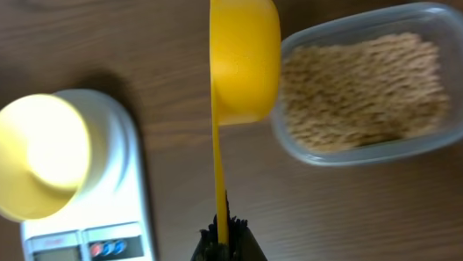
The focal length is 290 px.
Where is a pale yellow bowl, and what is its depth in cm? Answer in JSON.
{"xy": [33, 160], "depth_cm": 30.7}
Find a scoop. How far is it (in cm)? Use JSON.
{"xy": [244, 15], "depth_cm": 11.4}
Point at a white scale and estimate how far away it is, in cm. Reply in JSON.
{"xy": [88, 249], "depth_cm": 31.6}
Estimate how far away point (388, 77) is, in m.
0.25
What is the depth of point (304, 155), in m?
0.23
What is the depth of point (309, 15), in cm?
31.7
